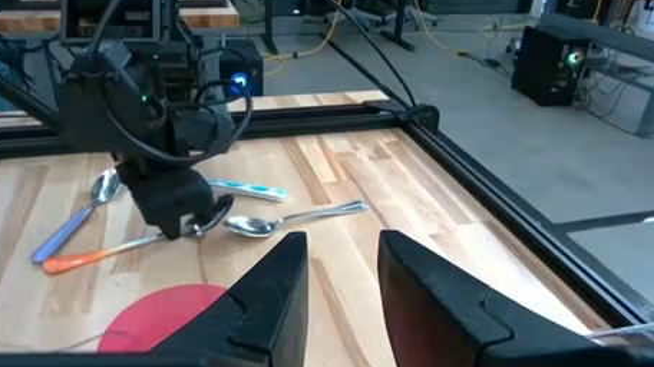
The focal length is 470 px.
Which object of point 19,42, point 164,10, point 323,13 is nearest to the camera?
point 164,10

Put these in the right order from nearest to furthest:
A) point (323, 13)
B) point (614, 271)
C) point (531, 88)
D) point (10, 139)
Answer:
point (10, 139), point (614, 271), point (531, 88), point (323, 13)

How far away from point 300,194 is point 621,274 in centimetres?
175.6

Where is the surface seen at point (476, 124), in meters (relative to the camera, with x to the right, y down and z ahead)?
(0.975, -0.390, 3.088)

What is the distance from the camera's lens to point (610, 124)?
10.529 ft

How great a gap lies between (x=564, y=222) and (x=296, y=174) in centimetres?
188.8

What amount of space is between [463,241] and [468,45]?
4.66m

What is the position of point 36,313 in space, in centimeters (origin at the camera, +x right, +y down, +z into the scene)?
(-25.6, 11.4, 40.0)

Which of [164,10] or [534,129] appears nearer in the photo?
[164,10]

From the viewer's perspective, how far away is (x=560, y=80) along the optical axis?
3.39 metres

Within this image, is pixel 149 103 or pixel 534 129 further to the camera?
pixel 534 129

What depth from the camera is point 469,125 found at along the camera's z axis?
3.06 meters

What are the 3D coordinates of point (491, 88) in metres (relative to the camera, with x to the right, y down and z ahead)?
(1.302, -0.760, 3.758)

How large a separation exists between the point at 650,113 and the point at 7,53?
3.49 m

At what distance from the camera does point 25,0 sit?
1.54 metres

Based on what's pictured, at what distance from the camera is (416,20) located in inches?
201.26

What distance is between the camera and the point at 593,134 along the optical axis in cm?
304.9

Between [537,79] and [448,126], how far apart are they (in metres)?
0.99

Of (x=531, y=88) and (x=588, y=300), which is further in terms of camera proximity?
(x=531, y=88)

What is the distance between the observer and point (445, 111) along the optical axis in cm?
326.0

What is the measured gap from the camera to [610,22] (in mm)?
3450

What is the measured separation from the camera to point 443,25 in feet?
17.43

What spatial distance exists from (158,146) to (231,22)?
133.5 cm
